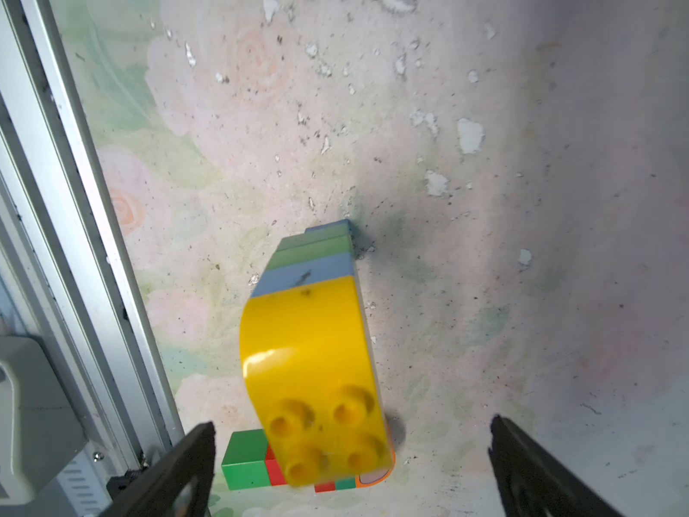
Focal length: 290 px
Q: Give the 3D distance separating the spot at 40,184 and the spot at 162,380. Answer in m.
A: approximately 0.16 m
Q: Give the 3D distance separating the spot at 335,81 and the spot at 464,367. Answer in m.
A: approximately 0.25 m
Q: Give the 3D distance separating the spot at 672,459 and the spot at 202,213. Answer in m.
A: approximately 0.57 m
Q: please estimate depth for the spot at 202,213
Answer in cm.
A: approximately 21 cm
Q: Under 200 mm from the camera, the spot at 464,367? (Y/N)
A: N
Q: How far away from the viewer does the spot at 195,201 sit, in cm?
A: approximately 21 cm
